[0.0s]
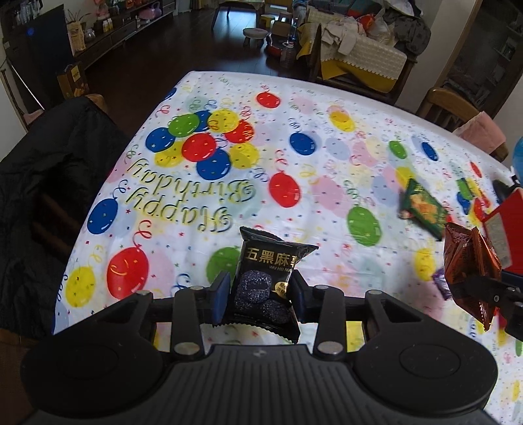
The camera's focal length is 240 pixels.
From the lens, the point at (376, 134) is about 369 mm away.
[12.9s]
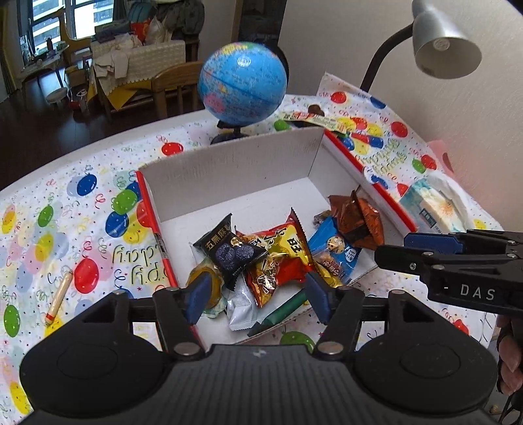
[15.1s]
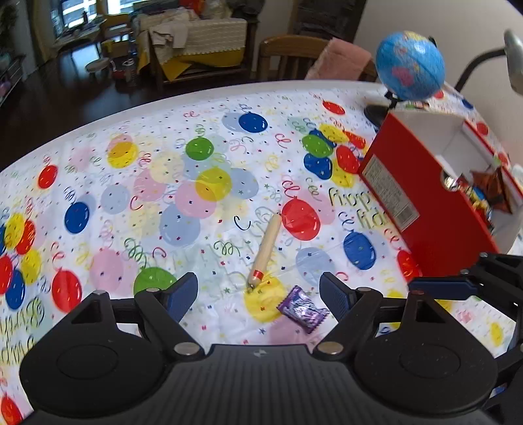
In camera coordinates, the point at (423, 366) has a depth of 42 mm.
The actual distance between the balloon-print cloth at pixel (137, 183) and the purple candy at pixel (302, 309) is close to 229 mm.
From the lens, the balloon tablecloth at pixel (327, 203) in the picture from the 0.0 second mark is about 278 mm away.
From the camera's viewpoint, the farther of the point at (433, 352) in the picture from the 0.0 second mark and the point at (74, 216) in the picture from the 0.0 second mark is the point at (74, 216) in the picture from the 0.0 second mark.
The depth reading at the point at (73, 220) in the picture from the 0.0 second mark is 378 mm.
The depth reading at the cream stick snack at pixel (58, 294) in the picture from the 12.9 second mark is 236 mm.
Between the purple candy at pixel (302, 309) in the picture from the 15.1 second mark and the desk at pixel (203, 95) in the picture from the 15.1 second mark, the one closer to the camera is the purple candy.
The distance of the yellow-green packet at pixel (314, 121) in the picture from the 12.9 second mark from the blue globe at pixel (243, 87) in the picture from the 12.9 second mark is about 263 mm.
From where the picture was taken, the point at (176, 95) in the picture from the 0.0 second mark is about 353 mm away.
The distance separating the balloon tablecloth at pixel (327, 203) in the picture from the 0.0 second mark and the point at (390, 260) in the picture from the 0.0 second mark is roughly 101 mm.
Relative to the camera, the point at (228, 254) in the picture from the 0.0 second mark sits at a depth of 231 mm.
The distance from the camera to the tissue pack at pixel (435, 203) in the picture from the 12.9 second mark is 354 mm.
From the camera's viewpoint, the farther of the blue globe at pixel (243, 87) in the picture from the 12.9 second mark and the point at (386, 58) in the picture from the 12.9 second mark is the point at (386, 58) in the picture from the 12.9 second mark.
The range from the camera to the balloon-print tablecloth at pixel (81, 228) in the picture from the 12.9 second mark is 306 mm.
